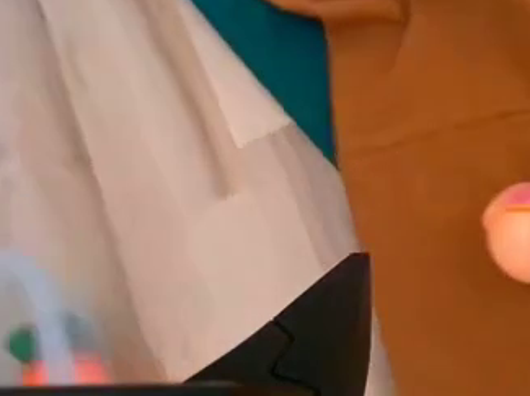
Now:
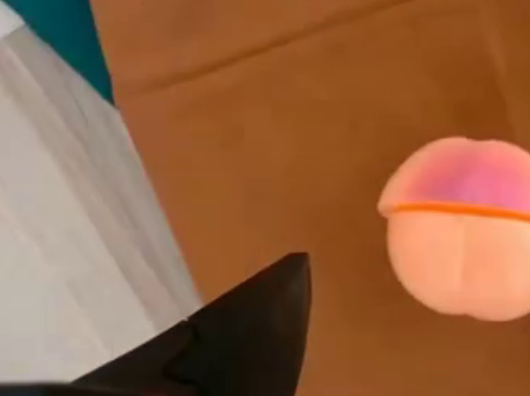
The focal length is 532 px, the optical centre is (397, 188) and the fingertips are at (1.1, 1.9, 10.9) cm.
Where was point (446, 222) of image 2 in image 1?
[521, 216]
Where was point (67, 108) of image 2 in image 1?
[308, 169]
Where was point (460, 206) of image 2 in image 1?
[528, 207]
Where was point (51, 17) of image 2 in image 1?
[308, 117]
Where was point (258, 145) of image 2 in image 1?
[415, 189]
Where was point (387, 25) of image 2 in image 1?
[492, 130]
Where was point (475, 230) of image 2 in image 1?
out of view
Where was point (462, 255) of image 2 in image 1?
out of view
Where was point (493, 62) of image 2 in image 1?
out of view
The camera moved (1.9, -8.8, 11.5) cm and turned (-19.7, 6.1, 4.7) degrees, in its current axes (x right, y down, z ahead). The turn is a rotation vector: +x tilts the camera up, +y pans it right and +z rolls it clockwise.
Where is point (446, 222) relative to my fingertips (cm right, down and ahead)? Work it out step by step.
In image 1: (521, 216)
Lens distortion: small
Corrected for the turn = (521, 216) rotated by (19.7, -6.1, -4.7) degrees = (460, 21)
Parallax in y = 21 - 222 = -201 px
Pixels from centre = 21 - 188 = -167 px
Depth = (focal length · move down - pixels from centre · move ahead) / parallax = (532 · (-8.8) - (-167) · 11.5) / (-201) = (-4681.6 - (-1920.5)) / (-201) = -2761.1 / (-201) = 13.7 cm
Right of the camera = (x - centre x) · depth / focal length = (446 - 397) · 13.7 / 532 = 1.3 cm
Down from the camera = (y - centre y) · depth / focal length = (222 - 188) · 13.7 / 532 = 0.9 cm
Offset = (right, down, depth) - fingertips = (1.3, 0.9, 13.7) - (1.1, 1.9, 10.9) = (0.2, -1.0, 2.8) cm
Between the fingers? no
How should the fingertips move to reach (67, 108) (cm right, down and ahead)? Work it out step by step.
In image 1: (308, 169)
Lens distortion: small
Corrected for the turn = (308, 169) rotated by (19.7, -6.1, -4.7) degrees = (230, -16)
Parallax in x = 230 - 67 = 163 px
Pixels from centre = 230 - 397 = -167 px
Depth = (focal length · move right - pixels from centre · move ahead) / parallax = (532 · 1.9 - (-167) · 11.5) / 163 = (1010.8 - (-1920.5)) / 163 = 2931.3 / 163 = 18.0 cm
Right of the camera = (x - centre x) · depth / focal length = (67 - 397) · 18.0 / 532 = -11.2 cm
Down from the camera = (y - centre y) · depth / focal length = (108 - 188) · 18.0 / 532 = -2.7 cm
Offset = (right, down, depth) - fingertips = (-11.2, -2.7, 18.0) - (1.1, 1.9, 10.9) = (-12.3, -4.6, 7.1) cm
Between the fingers? no
